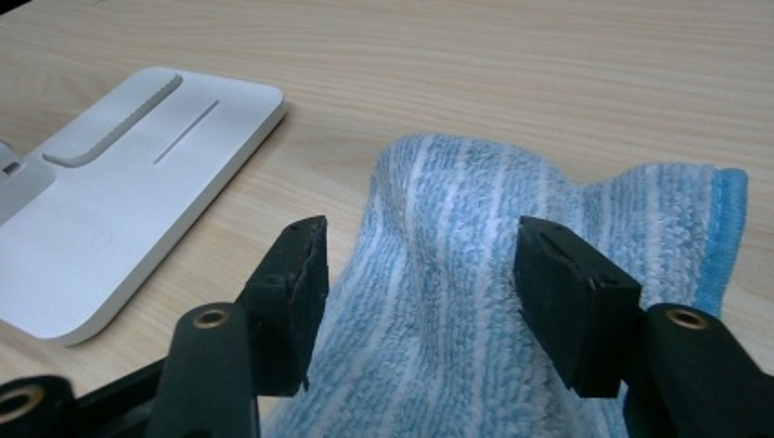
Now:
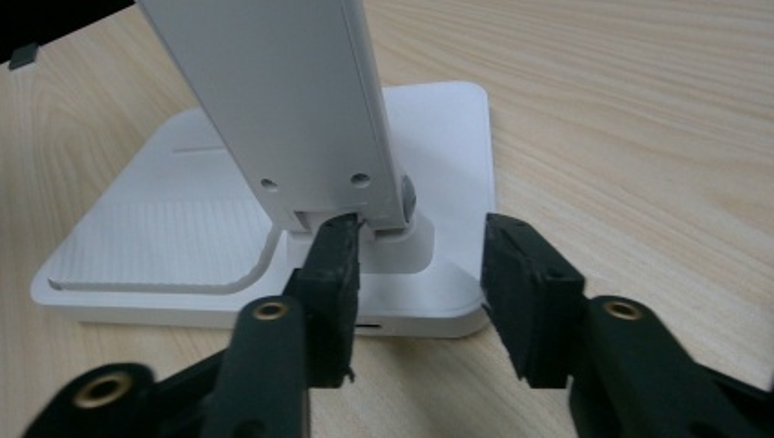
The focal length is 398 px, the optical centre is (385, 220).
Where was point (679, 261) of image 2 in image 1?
[279, 206]
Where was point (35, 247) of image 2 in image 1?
out of view
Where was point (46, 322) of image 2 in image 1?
out of view
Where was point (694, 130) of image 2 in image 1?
[310, 122]
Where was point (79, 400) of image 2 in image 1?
on the gripper
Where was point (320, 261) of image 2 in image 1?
on the gripper
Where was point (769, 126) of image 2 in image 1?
[350, 113]
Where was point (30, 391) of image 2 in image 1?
out of view
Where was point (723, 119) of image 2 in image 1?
[328, 112]
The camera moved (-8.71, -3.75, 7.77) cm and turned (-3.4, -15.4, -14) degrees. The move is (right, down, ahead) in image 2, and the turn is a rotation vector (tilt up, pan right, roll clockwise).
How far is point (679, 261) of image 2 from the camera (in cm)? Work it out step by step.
Match in image 1: (279, 206)
Lens distortion: small
With the camera's turn undone = (279, 206) rotated by (3.4, 15.4, 14) degrees = (396, 171)
Shift in x = 396 - 679 = -283 px
Pixels from centre = 396 - 385 = 11 px
Depth = (focal length * move right - pixels from centre * move ahead) / shift = (398 * (-8.71) - 11 * 7.77) / (-283) = (-3466.58 - 85.47) / (-283) = -3552.05 / (-283) = 12.6 cm
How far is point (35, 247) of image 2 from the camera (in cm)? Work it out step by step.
Match in image 1: out of view, so can't triangulate
Estimated depth ~ 18.8 cm
